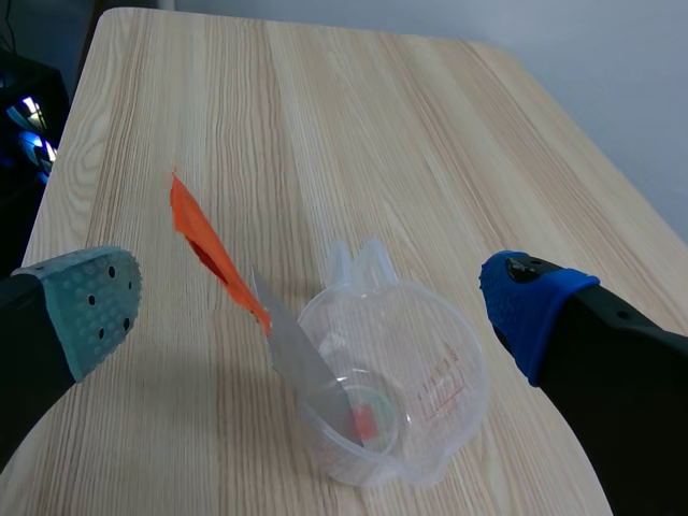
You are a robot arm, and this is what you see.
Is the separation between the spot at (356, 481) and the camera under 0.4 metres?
Yes.

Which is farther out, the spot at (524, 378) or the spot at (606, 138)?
The spot at (606, 138).

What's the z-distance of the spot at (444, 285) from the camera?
0.34 metres.

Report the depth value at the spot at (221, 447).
0.23 metres.

